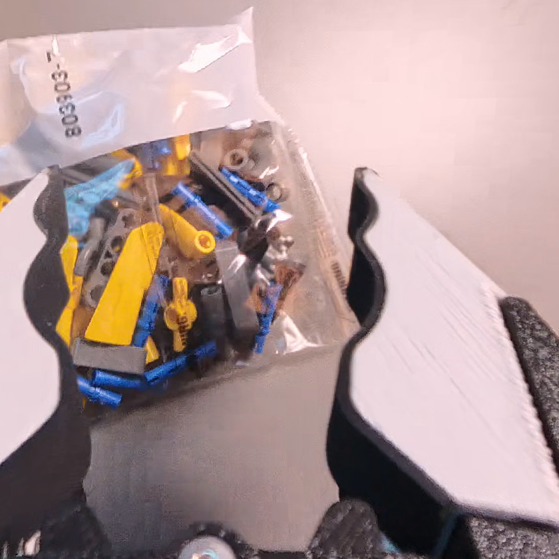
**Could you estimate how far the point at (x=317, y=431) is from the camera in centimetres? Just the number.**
19.2

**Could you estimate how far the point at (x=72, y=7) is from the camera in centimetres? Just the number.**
18.0

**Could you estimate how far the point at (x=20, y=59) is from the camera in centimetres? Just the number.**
14.6

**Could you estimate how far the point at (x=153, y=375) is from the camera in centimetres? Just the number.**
16.7

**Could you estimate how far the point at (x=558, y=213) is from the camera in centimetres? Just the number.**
22.7

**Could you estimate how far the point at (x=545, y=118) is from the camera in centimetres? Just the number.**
23.0

